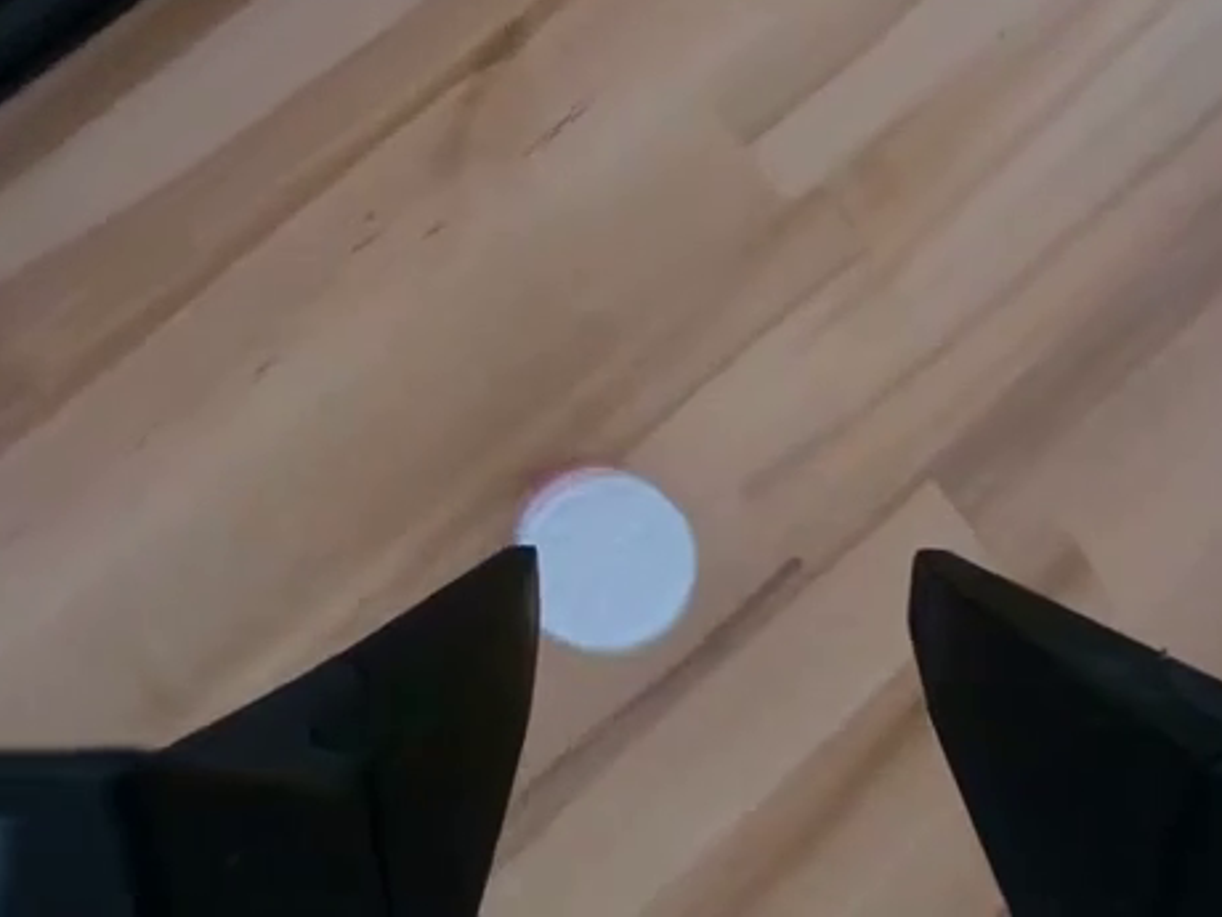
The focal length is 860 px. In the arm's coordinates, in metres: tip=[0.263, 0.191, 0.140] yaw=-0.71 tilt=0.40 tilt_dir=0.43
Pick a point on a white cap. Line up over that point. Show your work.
White cap: pixel (609, 559)
Going straight down, the gripper lands at: (648, 540)
Offset right in the picture: about -0.009 m
Offset up in the picture: about -0.004 m
Picture right, in the arm's axes = (cos(yaw), sin(yaw)) = (cos(-0.71), sin(-0.71)) = (0.758, -0.652)
Picture up, in the arm's axes = (-sin(yaw), cos(yaw)) = (0.652, 0.758)
Move = offset right * picture right + offset up * picture up = -0.009 * (0.758, -0.652) + (-0.004) * (0.652, 0.758) = (-0.009, 0.003) m
Target = tip + move = (0.263, 0.191) + (-0.009, 0.003) = (0.254, 0.194) m
Distance to move = sqrt((-0.009)^2 + 0.003^2) = 0.009 m
Already lined up (within 0.02 m)? 0.009 < 0.02, so yes
